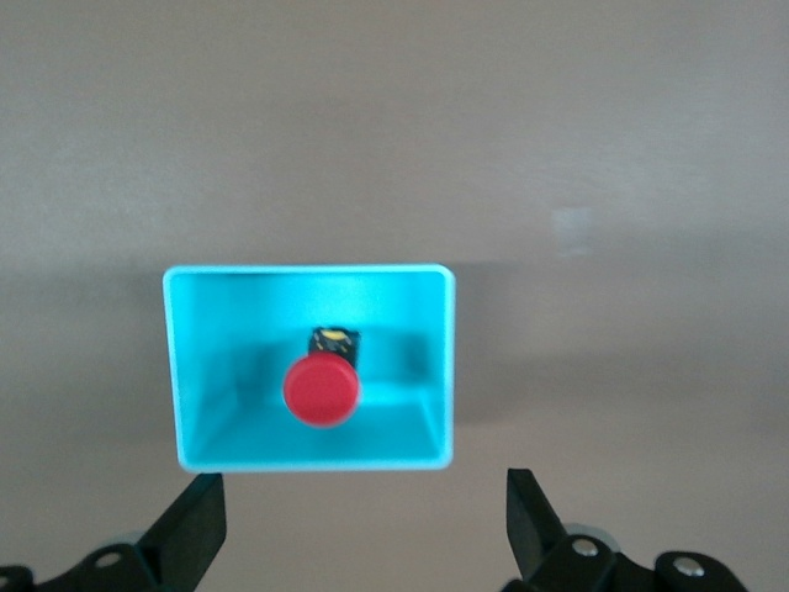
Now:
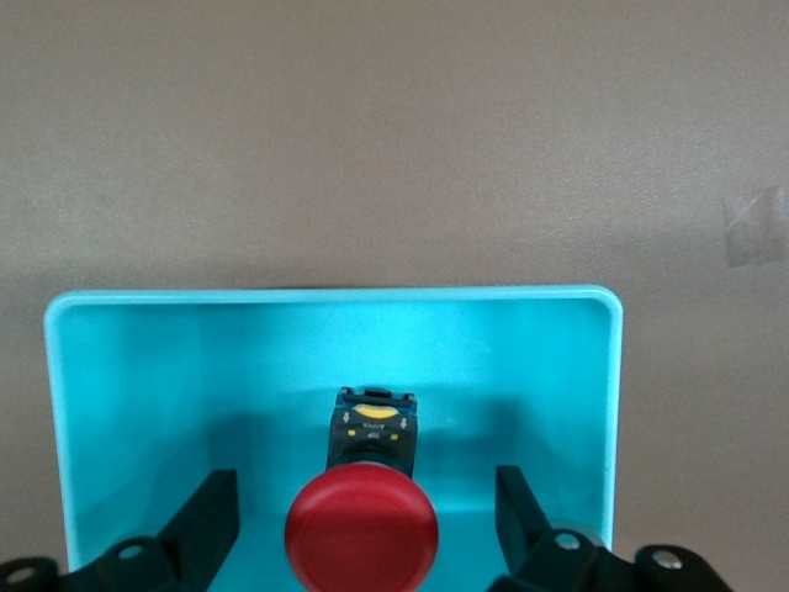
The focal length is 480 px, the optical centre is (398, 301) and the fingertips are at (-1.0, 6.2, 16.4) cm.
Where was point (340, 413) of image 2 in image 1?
[314, 335]
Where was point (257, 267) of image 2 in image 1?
[264, 252]
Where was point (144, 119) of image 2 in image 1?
[194, 160]
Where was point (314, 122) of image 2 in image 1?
[299, 164]
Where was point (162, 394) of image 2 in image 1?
[212, 330]
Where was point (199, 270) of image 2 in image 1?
[229, 254]
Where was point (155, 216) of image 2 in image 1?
[202, 220]
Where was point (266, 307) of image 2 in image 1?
[269, 277]
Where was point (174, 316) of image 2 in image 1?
[217, 282]
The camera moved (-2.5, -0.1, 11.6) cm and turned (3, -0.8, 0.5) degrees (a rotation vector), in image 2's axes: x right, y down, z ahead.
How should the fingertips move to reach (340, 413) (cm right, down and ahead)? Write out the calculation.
Same point in image 1: (314, 335)
Lens distortion: small
With the camera's turn undone = (314, 335) rotated by (-3, 0.8, -0.5) degrees = (321, 361)
Parallax in y = 361 - 413 = -52 px
Pixels from centre = 361 - 301 = 60 px
Depth = (focal length * move down - pixels from centre * move ahead) / parallax = (480 * (-0.1) - 60 * 11.6) / (-52) = (-48 - 696) / (-52) = -744 / (-52) = 14.3 cm
Right of the camera = (x - centre x) * depth / focal length = (340 - 398) * 14.3 / 480 = -1.7 cm
Down from the camera = (y - centre y) * depth / focal length = (413 - 301) * 14.3 / 480 = 3.3 cm
From the fingertips = (right, down, depth) - fingertips = (-1.7, 3.3, 14.3) - (-1.0, 6.2, 16.4) = (-0.7, -2.9, -2.1) cm
Is that point where the fingertips would close? no
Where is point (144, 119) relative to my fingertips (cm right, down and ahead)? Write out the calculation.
Same point in image 1: (194, 160)
Lens distortion: small
With the camera's turn undone = (194, 160) rotated by (-3, 0.8, -0.5) degrees = (204, 189)
Parallax in y = 189 - 119 = 70 px
Pixels from centre = 189 - 301 = -112 px
Depth = (focal length * move down - pixels from centre * move ahead) / parallax = (480 * (-0.1) - (-112) * 11.6) / 70 = (-48 - (-1299.2)) / 70 = 1251.2 / 70 = 17.9 cm
Right of the camera ≈ -9.6 cm
Down from the camera ≈ -6.9 cm
From the fingertips = (right, down, depth) - fingertips = (-9.6, -6.9, 17.9) - (-1.0, 6.2, 16.4) = (-8.6, -13.1, 1.5) cm
Is that point where the fingertips would close? no
